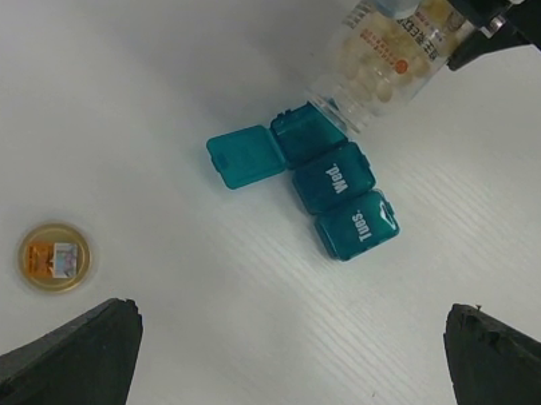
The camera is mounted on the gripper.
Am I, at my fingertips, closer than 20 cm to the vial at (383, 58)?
yes
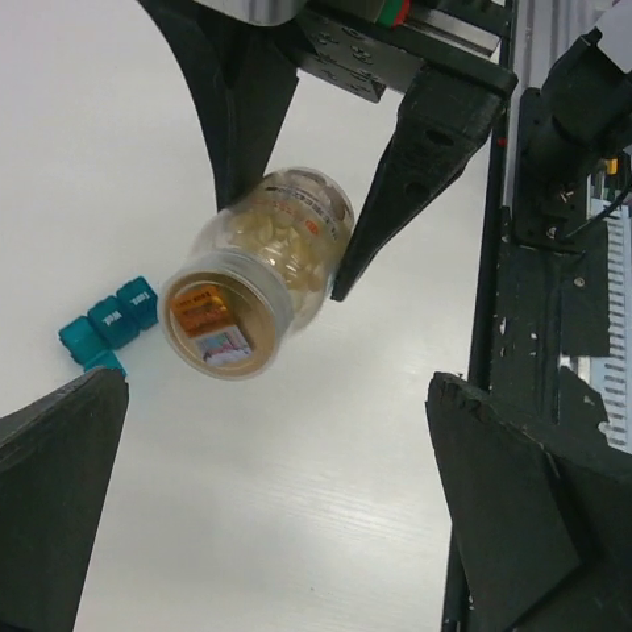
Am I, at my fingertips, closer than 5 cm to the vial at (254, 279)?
yes
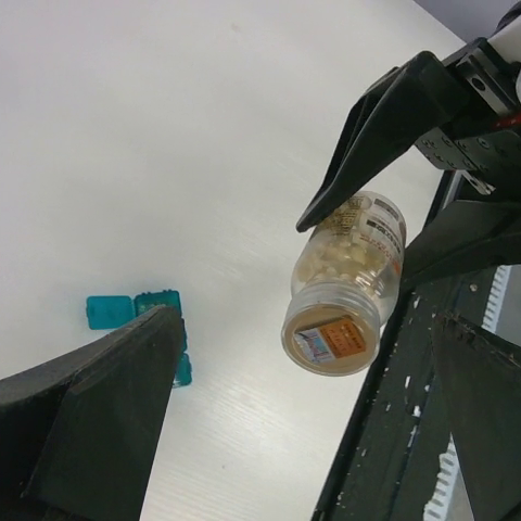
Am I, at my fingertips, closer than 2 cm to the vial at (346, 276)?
no
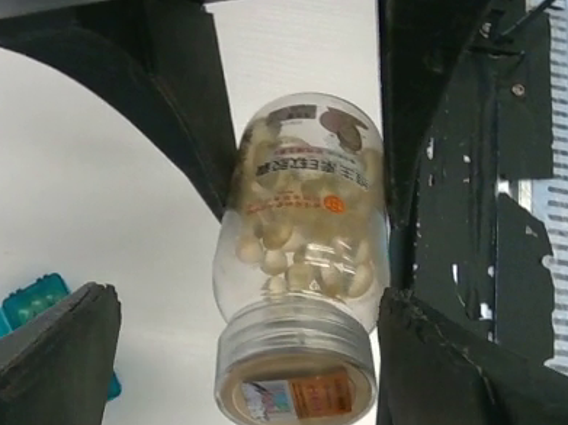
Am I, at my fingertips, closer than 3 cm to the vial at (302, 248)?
yes
